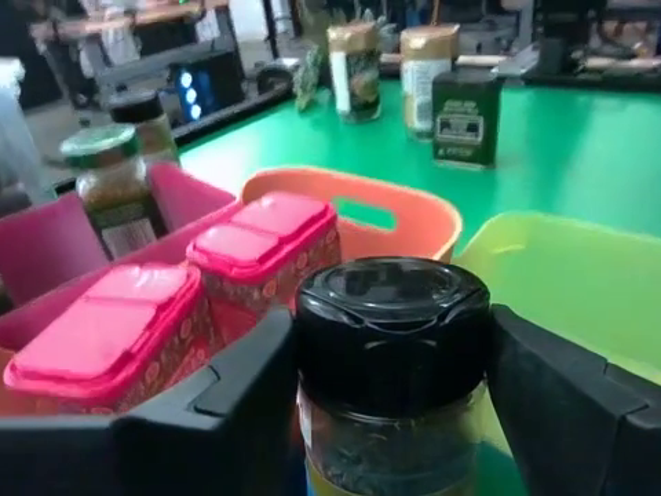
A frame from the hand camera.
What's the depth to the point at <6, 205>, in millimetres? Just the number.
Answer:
331
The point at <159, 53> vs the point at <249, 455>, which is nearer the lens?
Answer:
point at <249, 455>
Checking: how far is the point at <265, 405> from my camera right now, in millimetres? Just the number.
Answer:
73
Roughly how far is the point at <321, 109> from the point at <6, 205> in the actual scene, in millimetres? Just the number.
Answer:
431
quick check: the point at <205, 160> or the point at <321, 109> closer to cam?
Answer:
point at <205, 160>
